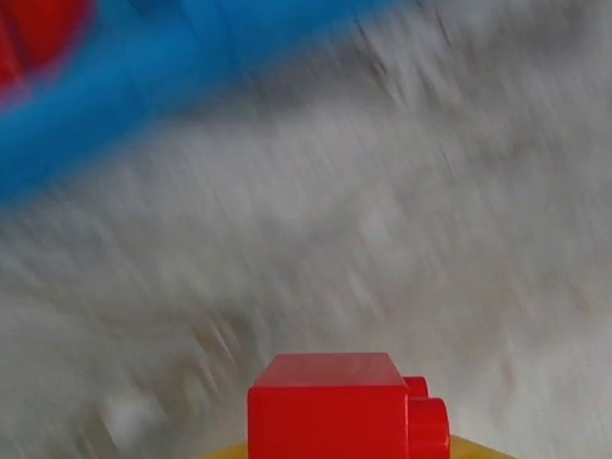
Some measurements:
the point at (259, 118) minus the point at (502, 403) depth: 6.2 cm
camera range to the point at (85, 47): 29.1 cm
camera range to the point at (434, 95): 27.9 cm
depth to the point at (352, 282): 23.7 cm
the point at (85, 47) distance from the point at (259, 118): 9.8 cm
